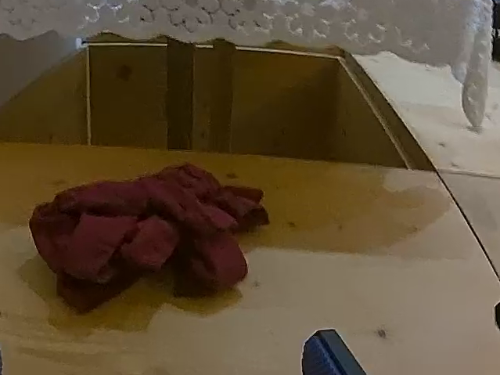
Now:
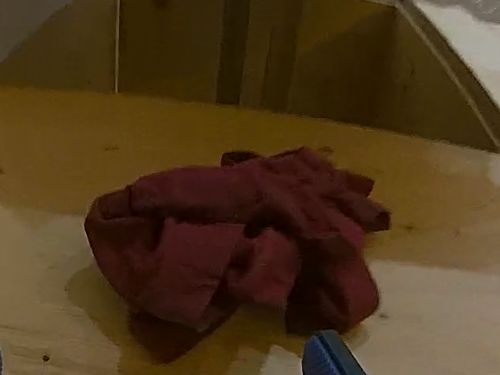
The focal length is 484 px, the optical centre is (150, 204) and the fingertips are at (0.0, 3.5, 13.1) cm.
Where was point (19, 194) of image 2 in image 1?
out of view
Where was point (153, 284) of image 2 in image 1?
[69, 253]
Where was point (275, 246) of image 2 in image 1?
[155, 226]
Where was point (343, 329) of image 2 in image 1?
[217, 290]
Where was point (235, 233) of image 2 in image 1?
[130, 221]
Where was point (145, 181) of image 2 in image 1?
[70, 191]
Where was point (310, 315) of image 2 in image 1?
[190, 279]
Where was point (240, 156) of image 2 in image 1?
[151, 178]
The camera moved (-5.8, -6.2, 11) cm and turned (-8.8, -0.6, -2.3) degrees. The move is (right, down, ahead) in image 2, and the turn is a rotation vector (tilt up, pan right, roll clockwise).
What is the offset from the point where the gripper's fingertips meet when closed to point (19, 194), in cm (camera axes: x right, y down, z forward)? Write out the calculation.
Same point in image 1: out of view, so can't triangulate
Estimated depth ≈ 36.4 cm
Right of the camera ≈ -10.1 cm
Down from the camera ≈ -0.8 cm
From the fingertips = (right, down, depth) − fingertips = (-10.1, -0.8, 36.4) − (0.0, 3.5, 13.1) = (-10.1, -4.3, 23.3) cm
Between the fingers? no
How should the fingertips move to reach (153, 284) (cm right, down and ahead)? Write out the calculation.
Same point in image 1: (69, 253)
Lens distortion: small
Corrected for the turn = (69, 253) rotated by (8.8, 0.6, 2.3) degrees = (74, 175)
Disparity in y = 175 − 284 = -109 px
Pixels from centre = 175 − 204 = -29 px
Depth = (focal length × move down − pixels from centre × move ahead) ÷ disparity = (484 × (-6.2) − (-29) × 11) ÷ (-109) = (-3000.8 − (-319)) ÷ (-109) = -2681.8 ÷ (-109) = 24.6 cm
Right of the camera = (x − centre x) × depth ÷ focal length = (153 − 150) × 24.6 ÷ 484 = 0.2 cm
Down from the camera = (y − centre y) × depth ÷ focal length = (284 − 204) × 24.6 ÷ 484 = 4.1 cm
From the fingertips = (right, down, depth) − fingertips = (0.2, 4.1, 24.6) − (0.0, 3.5, 13.1) = (0.2, 0.6, 11.5) cm
Between the fingers? no
